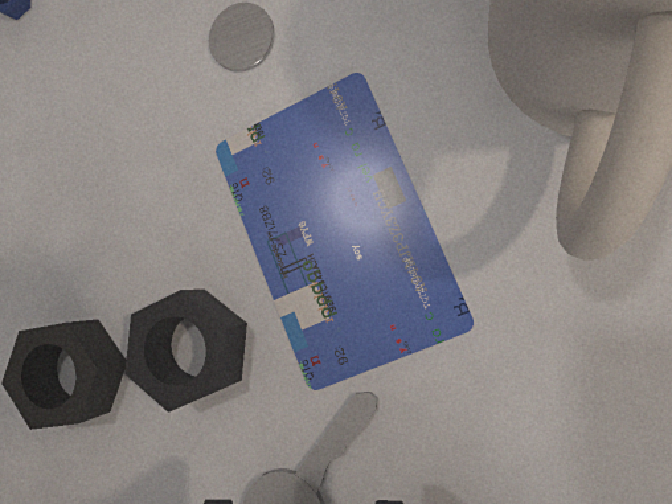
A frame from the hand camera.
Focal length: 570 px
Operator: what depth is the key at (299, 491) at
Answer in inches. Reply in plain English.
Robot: Roughly 6.8 inches from the viewpoint.
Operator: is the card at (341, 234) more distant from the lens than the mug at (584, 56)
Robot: yes
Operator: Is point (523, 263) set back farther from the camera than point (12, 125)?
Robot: no
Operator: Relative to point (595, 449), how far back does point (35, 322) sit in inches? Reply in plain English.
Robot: I'd say 1.6 inches.
